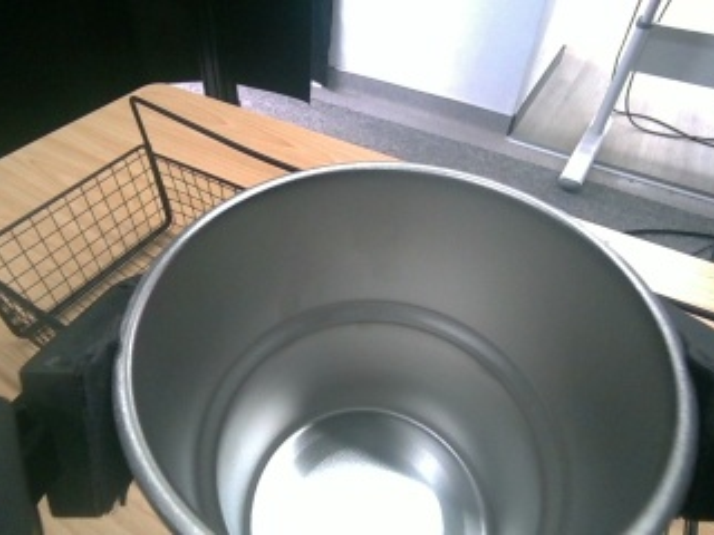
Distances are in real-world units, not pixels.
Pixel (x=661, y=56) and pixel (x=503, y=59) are 49 centimetres apart.
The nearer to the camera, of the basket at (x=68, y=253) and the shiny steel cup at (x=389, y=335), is the shiny steel cup.
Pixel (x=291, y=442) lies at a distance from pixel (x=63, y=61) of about 141 centimetres.
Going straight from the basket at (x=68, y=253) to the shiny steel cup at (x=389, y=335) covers 36 centimetres.
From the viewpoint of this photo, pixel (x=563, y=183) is 164 centimetres away.
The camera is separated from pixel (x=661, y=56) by 165 centimetres.
